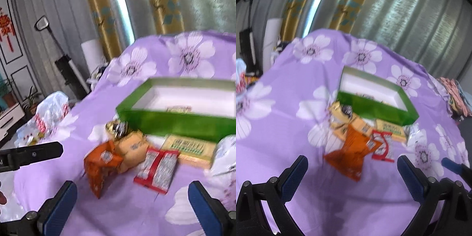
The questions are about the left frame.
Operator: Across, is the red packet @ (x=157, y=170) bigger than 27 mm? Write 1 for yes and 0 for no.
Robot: 1
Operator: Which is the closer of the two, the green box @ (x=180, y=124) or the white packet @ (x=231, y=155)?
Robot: white packet
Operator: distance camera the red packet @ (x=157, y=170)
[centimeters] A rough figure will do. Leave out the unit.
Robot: 25
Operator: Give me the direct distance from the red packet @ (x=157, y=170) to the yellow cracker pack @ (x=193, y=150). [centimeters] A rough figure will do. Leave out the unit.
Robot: 8
